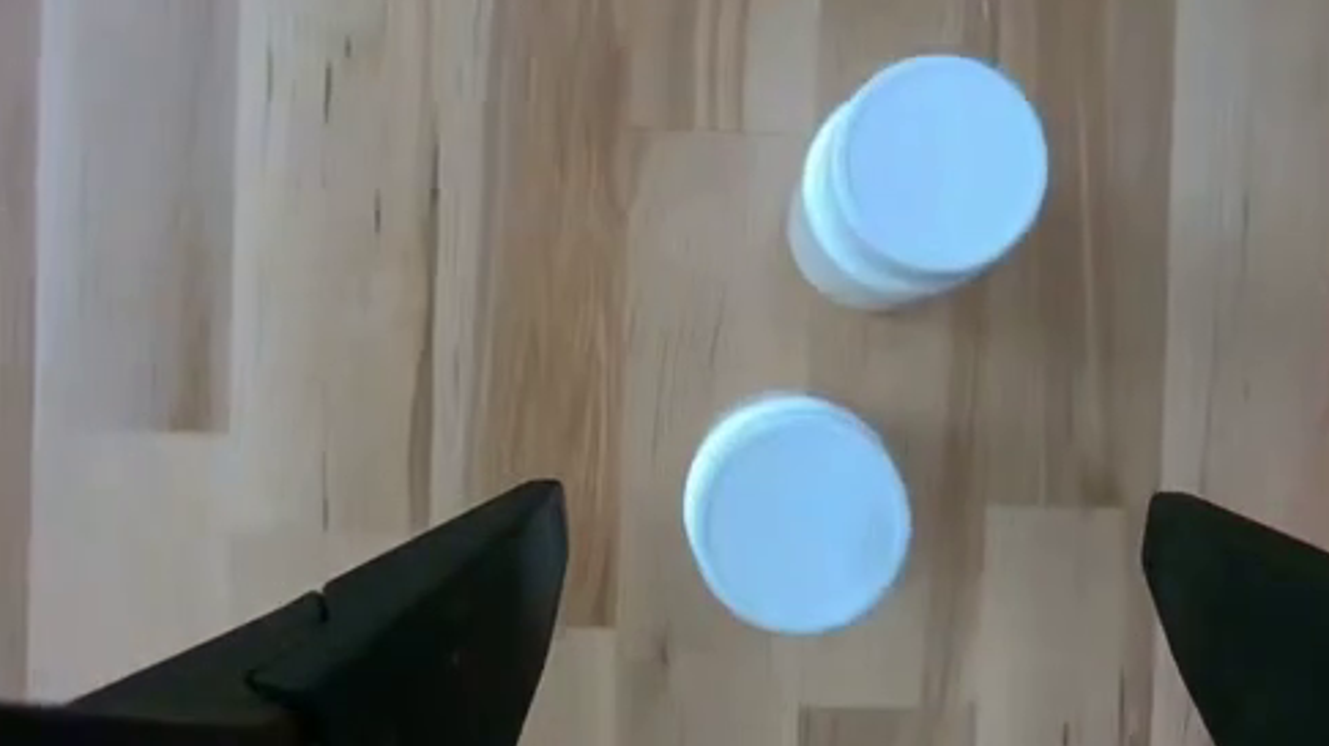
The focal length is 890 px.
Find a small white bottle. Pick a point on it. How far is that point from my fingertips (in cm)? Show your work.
Where the fingertips would meet: at (873, 537), depth: about 11.0 cm
Small white bottle: at (922, 192), depth: about 14.3 cm
Ahead = object depth - fingertip depth = 14.3 - 11.0 = 3.3 cm
Right of the fingertips: about 1.1 cm
Down from the fingertips: about -5.0 cm
Distance = sqrt(ahead^2 + right^2 + down^2) = sqrt(3.3^2 + 1.1^2 + (-5.0)^2) = 6.1 cm
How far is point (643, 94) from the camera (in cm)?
21.0
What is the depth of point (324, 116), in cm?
20.6
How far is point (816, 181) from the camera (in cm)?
15.6
